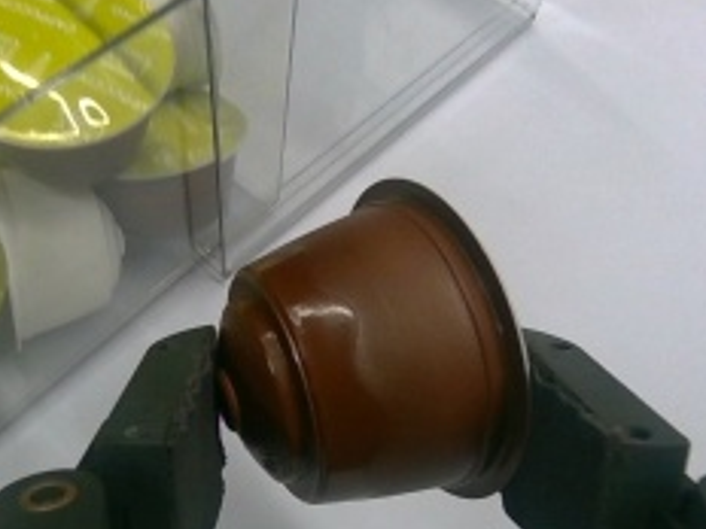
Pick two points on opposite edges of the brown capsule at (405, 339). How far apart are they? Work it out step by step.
Physical size ≈ 4.0 cm
Opposite edges: (221, 346), (519, 335)
Size in pixels = √((519 − 221)² + (346 − 335)²) = 298 px
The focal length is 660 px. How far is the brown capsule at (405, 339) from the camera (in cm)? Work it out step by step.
Distance = focal length × physical size ÷ size in pixels = 660 × 4.0 ÷ 298 = 8.9 cm
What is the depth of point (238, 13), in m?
0.15
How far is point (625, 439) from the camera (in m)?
0.07
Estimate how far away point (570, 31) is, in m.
0.29
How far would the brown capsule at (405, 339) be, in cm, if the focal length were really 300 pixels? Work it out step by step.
Distance = focal length × physical size ÷ size in pixels = 300 × 4.0 ÷ 298 = 4.0 cm
